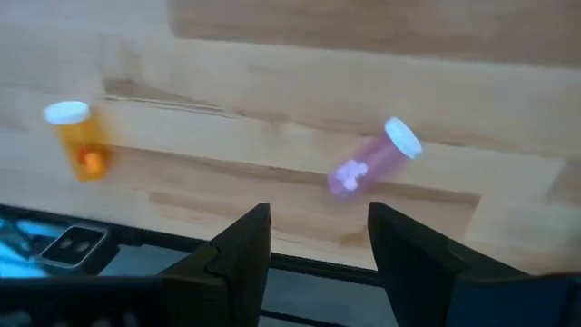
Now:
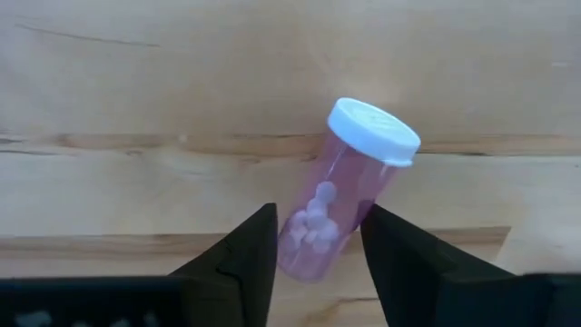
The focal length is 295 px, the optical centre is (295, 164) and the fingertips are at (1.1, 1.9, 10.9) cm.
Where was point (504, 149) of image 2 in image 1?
[474, 144]
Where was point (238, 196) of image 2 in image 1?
[319, 151]
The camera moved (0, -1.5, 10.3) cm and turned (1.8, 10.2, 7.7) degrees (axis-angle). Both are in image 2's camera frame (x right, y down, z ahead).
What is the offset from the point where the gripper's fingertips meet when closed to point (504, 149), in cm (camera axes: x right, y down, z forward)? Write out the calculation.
Match in image 1: (474, 144)
Lens distortion: small
Without the rotation = (474, 144) rotated by (-1.8, -10.2, -7.7) degrees = (405, 136)
Disparity in x = 405 - 504 = -99 px
Pixels from centre = 405 - 295 = 110 px
Depth = (focal length × move right - pixels from centre × move ahead) / disparity = (295 × 0 - 110 × 10.3) / (-99) = (0 - 1133) / (-99) = -1133 / (-99) = 11.4 cm
Right of the camera = (x - centre x) × depth / focal length = (504 - 295) × 11.4 / 295 = 8.1 cm
Down from the camera = (y - centre y) × depth / focal length = (149 - 164) × 11.4 / 295 = -0.6 cm
From the fingertips = (right, down, depth) - fingertips = (8.1, -0.6, 11.4) - (1.1, 1.9, 10.9) = (7.0, -2.5, 0.5) cm
Between the fingers? no
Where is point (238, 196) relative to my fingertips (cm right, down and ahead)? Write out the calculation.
Match in image 1: (319, 151)
Lens distortion: small
Without the rotation = (319, 151) rotated by (-1.8, -10.2, -7.7) degrees = (265, 161)
Disparity in y = 161 - 196 = -35 px
Pixels from centre = 161 - 164 = -3 px
Depth = (focal length × move down - pixels from centre × move ahead) / disparity = (295 × (-1.5) - (-3) × 10.3) / (-35) = (-442.5 - (-30.9)) / (-35) = -411.6 / (-35) = 11.8 cm
Right of the camera = (x - centre x) × depth / focal length = (238 - 295) × 11.8 / 295 = -2.3 cm
Down from the camera = (y - centre y) × depth / focal length = (196 - 164) × 11.8 / 295 = 1.3 cm
From the fingertips = (right, down, depth) - fingertips = (-2.3, 1.3, 11.8) - (1.1, 1.9, 10.9) = (-3.4, -0.6, 0.9) cm
Between the fingers? maybe
